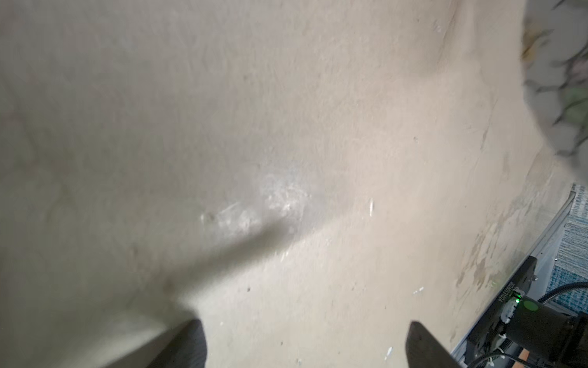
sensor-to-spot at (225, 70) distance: 8 cm
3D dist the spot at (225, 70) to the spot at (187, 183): 3 cm
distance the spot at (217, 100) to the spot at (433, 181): 14 cm
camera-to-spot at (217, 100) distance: 8 cm
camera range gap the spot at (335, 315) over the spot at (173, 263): 5 cm
